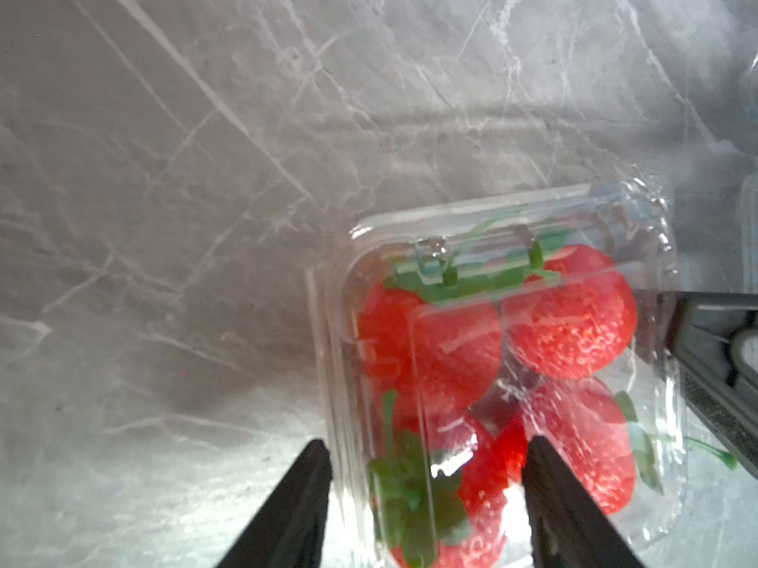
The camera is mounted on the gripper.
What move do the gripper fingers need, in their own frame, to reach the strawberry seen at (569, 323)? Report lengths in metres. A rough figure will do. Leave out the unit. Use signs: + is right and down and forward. [0.04, -0.02, 0.02]
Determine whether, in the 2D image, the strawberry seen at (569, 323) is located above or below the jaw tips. above
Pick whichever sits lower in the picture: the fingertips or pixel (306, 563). pixel (306, 563)
